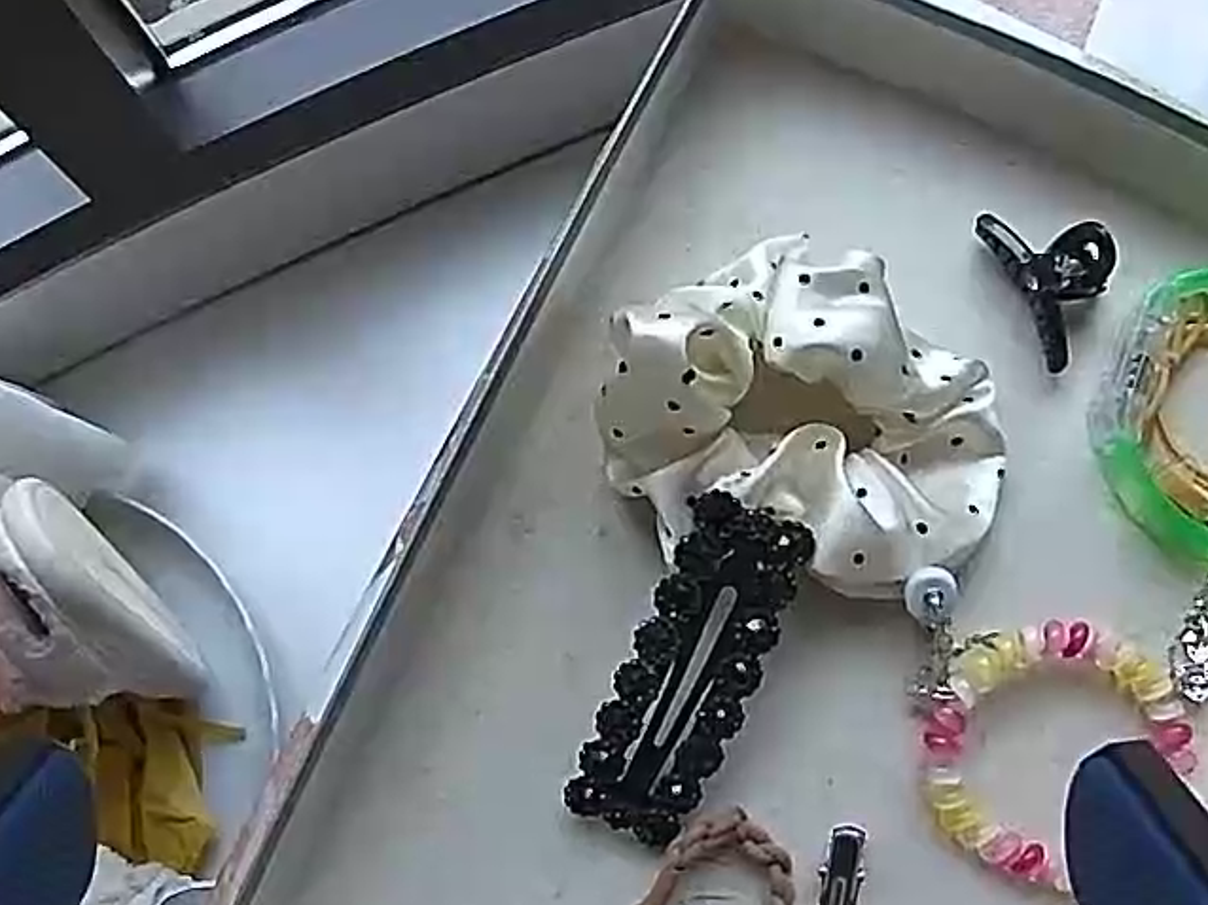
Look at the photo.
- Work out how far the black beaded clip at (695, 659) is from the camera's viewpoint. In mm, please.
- 253 millimetres
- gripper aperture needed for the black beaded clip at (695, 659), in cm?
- 2.8 centimetres
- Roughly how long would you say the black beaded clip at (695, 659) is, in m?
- 0.079 metres
